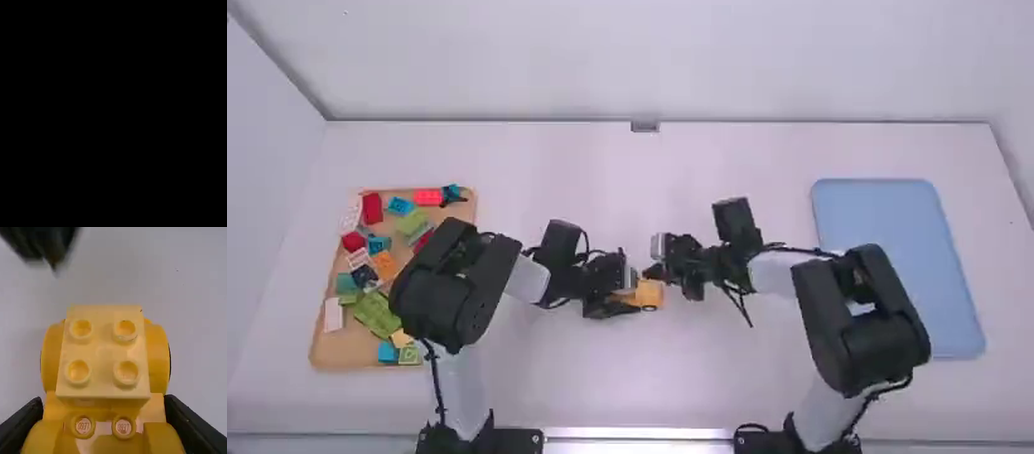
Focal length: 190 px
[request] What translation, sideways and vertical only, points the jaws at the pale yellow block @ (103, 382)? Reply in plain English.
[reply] You'd go 0.0 centimeters left and 2.7 centimeters up.
